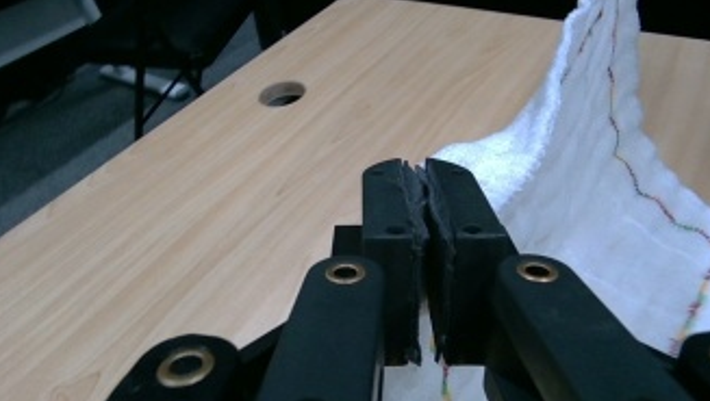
* **measured depth of pixel (159,7):** 1321 millimetres
* **measured depth of pixel (105,178):** 440 millimetres
* **measured depth of pixel (153,154):** 458 millimetres
